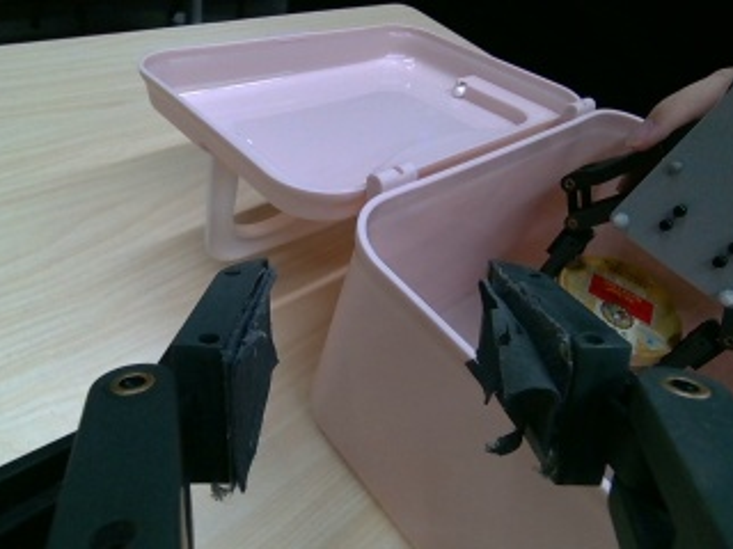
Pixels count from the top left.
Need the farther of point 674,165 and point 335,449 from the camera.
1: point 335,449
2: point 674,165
1

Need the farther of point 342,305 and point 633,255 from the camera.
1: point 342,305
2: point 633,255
2

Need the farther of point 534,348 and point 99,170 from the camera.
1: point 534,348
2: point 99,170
2

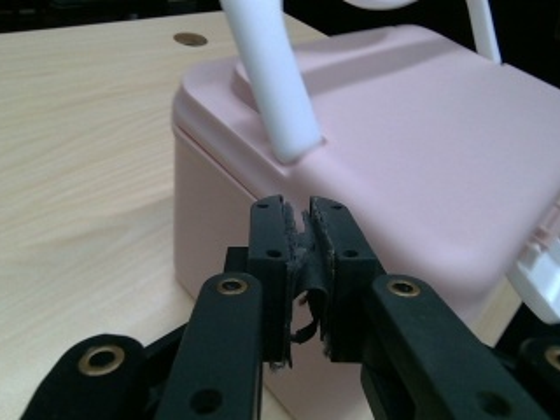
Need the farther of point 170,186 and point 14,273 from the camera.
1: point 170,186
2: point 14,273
1

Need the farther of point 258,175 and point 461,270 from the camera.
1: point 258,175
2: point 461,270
1

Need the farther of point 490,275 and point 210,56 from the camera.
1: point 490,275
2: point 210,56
2

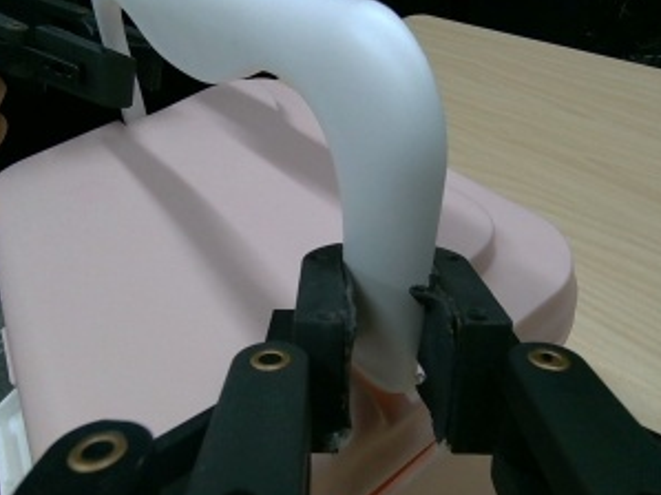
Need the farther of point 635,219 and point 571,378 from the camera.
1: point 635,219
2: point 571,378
1

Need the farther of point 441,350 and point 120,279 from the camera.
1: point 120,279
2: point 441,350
1

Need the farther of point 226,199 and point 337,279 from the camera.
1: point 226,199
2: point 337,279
1

